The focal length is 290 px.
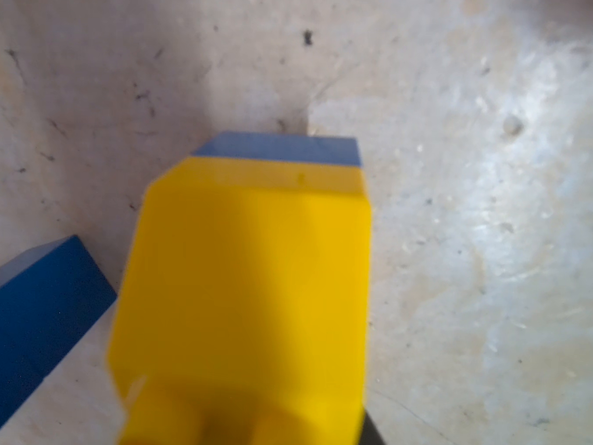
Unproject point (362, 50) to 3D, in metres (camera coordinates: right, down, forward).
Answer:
(0.016, -0.040, 0.074)

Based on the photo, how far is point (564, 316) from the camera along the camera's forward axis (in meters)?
0.103

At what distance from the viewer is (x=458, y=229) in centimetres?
9.3

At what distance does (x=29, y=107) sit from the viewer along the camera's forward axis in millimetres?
90

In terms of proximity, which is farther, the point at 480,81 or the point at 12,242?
the point at 12,242

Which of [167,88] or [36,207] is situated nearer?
[167,88]

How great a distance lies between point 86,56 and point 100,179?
37mm

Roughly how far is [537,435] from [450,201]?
0.370 ft

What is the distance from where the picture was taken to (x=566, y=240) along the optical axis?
92 mm

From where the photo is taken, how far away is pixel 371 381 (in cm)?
12.9

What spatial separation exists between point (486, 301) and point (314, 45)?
93 millimetres

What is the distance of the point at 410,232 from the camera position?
0.095m

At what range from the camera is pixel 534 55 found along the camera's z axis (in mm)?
72

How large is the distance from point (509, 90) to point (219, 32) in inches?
2.88

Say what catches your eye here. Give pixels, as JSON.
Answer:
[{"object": "blue brick", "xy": [277, 149]}, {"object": "yellow brick", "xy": [245, 290]}]

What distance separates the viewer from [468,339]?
11.2 centimetres

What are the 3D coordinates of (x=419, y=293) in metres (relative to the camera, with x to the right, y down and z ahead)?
(0.042, 0.023, 0.106)

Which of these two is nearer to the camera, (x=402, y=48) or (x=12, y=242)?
(x=402, y=48)
